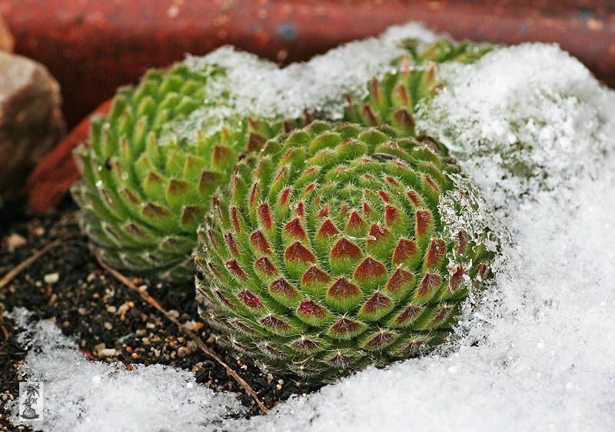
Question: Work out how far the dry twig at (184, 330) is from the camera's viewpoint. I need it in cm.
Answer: 21.5 centimetres

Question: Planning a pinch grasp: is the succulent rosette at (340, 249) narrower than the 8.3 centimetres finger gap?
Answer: Yes

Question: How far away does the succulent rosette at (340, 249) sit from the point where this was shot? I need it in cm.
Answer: 18.2 centimetres

